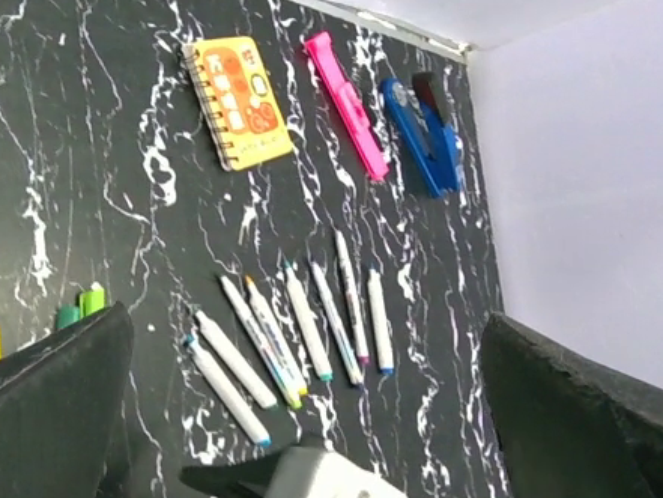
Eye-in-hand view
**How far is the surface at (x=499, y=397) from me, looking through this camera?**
About 13.3 cm.

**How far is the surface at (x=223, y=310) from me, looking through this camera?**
About 45.3 cm.

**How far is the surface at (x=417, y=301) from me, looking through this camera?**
About 66.3 cm.

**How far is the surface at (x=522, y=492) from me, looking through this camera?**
About 12.0 cm.

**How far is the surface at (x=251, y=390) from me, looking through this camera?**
About 45.5 cm.

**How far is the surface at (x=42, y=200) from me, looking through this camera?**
About 35.7 cm.

